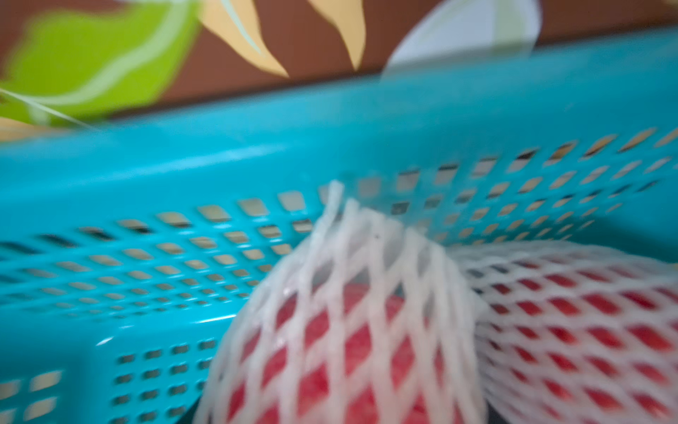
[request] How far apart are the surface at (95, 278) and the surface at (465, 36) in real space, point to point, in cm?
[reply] about 16.4 centimeters
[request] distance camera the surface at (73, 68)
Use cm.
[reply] about 9.1 centimeters
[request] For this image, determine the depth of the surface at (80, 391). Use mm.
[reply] about 121 millimeters
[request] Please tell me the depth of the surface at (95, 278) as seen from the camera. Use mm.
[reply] about 89 millimeters
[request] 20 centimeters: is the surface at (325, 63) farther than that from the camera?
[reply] no
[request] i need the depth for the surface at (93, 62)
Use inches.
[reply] about 3.5 inches
